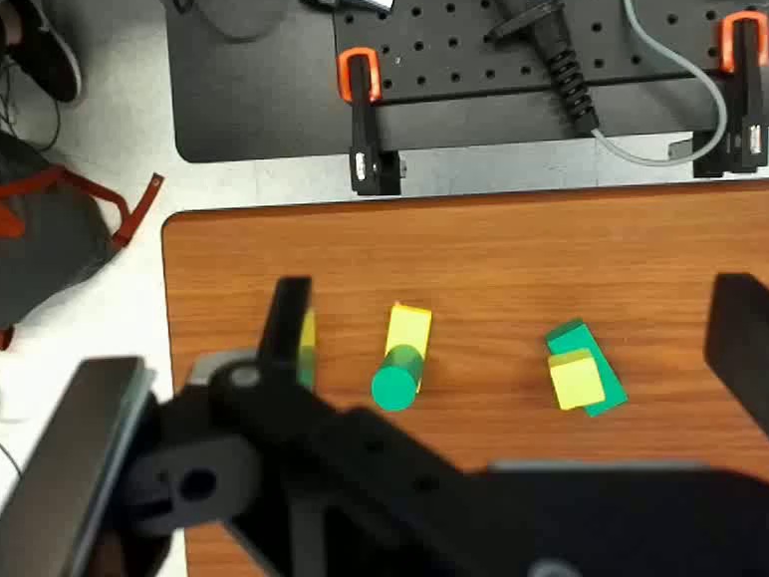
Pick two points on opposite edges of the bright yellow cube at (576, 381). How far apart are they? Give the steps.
Real size ≈ 3.7 cm
Edge pixels: (569, 351), (583, 406)
Apparent size = sqrt((583 - 569)^2 + (406 - 351)^2) = 57 px
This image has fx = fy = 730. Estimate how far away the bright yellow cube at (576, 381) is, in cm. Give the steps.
Depth = focal length * real size / apparent size = 730 * 3.7 / 57 = 47.4 cm
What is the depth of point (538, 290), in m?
0.54
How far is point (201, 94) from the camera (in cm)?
58.8
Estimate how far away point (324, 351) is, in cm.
57.5
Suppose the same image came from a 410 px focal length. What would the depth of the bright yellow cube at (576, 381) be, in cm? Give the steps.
Depth = focal length * real size / apparent size = 410 * 3.7 / 57 = 26.6 cm
